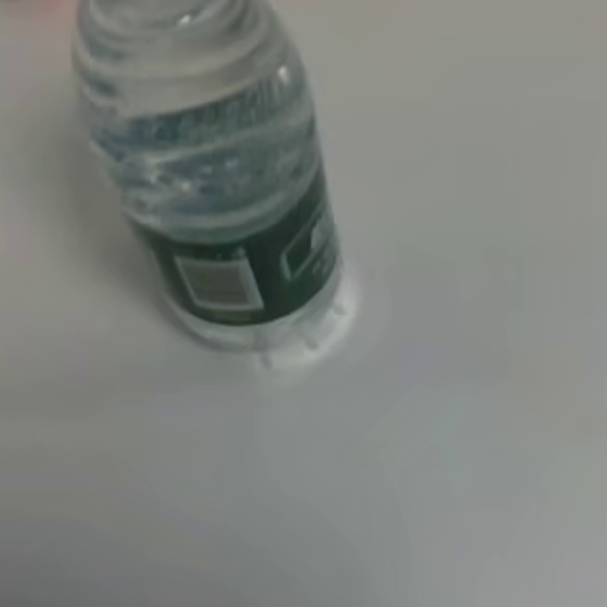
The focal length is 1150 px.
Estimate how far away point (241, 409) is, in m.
0.38
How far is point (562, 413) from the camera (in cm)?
38.4
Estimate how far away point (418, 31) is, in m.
0.44
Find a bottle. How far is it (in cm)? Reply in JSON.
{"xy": [191, 79], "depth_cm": 26.8}
